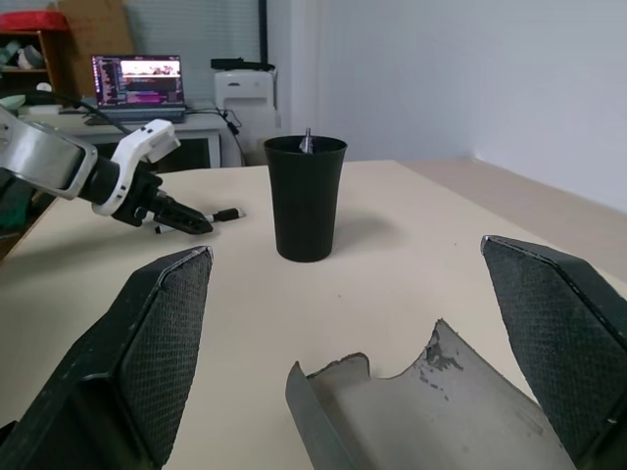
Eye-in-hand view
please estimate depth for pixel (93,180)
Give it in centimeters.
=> Its depth is about 37.1 cm.
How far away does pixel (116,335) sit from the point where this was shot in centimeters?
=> About 6.1 cm from the camera.
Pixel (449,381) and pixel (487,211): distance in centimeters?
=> They're about 34.9 cm apart.
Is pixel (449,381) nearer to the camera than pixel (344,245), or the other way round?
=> Pixel (449,381).
